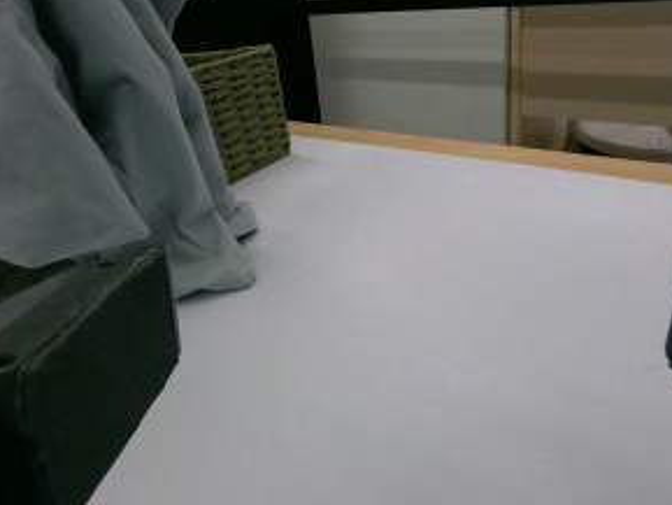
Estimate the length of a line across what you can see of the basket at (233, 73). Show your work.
Actual span ~ 11.9 cm
Edges: (227, 51), (268, 163)
Span in pixels = sqrt((268 - 227)**2 + (163 - 51)**2) = 119 px
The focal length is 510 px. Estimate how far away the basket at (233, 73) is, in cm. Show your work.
Depth = focal length * actual span / span in pixels = 510 * 11.9 / 119 = 51.0 cm
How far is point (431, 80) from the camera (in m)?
1.666
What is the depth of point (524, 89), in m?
1.542
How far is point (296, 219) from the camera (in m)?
0.428
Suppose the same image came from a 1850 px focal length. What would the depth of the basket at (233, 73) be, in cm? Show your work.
Depth = focal length * actual span / span in pixels = 1850 * 11.9 / 119 = 185.0 cm
